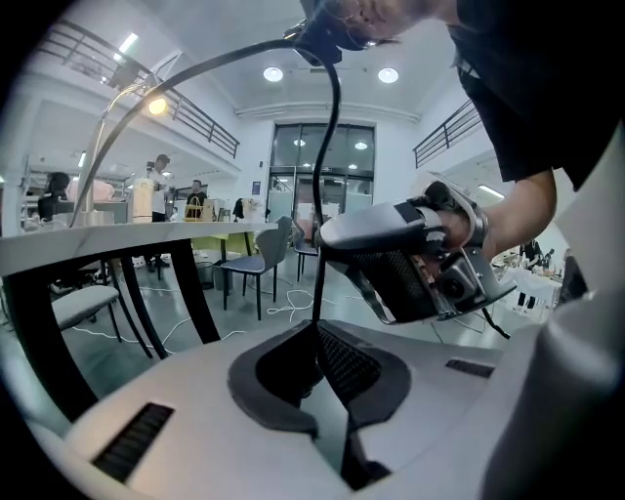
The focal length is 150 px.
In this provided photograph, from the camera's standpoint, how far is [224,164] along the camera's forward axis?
3649 millimetres

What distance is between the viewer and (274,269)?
1.355 meters

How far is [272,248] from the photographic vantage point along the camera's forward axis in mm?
1029

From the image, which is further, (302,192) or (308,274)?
(302,192)

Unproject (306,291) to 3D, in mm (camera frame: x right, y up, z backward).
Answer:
(-71, -499, -1692)

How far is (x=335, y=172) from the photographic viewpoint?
4.433m

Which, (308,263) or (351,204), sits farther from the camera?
(351,204)

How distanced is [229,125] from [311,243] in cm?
486.3

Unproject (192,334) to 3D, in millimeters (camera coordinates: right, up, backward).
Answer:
(-817, -587, -764)

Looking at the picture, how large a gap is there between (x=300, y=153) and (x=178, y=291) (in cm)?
500.0

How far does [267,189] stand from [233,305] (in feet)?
13.820

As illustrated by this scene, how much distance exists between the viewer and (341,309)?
1.356 m

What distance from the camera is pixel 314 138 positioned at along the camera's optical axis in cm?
433.8

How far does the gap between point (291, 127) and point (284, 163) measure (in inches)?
57.17

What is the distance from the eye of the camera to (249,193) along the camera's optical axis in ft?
14.767

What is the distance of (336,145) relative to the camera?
4300mm

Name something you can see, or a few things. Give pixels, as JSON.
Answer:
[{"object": "white table", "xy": [128, 239]}, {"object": "black cable", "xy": [327, 140]}]

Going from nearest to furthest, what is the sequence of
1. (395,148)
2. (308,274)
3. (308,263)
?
(308,274)
(308,263)
(395,148)
